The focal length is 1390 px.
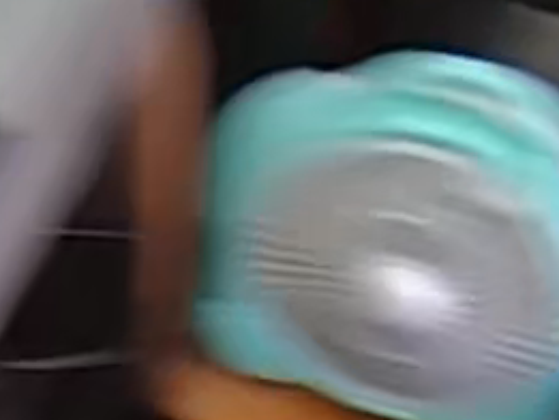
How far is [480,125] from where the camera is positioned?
742mm

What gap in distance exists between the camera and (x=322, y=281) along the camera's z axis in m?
0.815

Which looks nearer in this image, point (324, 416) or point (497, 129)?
point (497, 129)

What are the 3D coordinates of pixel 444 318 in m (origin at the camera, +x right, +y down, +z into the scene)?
(0.091, 0.061, 0.796)

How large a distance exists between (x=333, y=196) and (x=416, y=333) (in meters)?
0.092

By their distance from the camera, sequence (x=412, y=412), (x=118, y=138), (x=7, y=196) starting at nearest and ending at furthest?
1. (x=7, y=196)
2. (x=118, y=138)
3. (x=412, y=412)

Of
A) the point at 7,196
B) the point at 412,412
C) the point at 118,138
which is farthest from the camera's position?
the point at 412,412

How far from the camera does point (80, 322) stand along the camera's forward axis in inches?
41.48

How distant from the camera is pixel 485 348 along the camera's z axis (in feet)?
2.605

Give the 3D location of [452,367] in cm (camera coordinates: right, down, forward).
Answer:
(9.7, 8.9, 80.4)

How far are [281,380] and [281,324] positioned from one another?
0.039 metres

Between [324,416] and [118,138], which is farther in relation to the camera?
[324,416]

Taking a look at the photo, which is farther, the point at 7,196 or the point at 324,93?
the point at 324,93

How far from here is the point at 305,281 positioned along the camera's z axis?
2.679 ft

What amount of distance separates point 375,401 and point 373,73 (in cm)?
20.1

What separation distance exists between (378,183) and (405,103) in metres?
0.049

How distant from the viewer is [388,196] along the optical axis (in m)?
0.782

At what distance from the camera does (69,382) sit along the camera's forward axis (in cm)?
102.6

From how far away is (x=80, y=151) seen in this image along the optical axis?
27.65 inches

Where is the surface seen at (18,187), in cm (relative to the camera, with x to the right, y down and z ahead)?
(-11.8, -1.1, 62.5)

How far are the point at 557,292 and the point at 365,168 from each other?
0.121 m

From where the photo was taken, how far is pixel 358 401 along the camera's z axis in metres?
0.842

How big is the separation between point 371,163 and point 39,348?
37.7 cm
